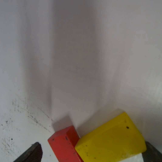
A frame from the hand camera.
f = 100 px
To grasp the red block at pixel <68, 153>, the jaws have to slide left.
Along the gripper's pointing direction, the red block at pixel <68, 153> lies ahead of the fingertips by 6 millimetres.
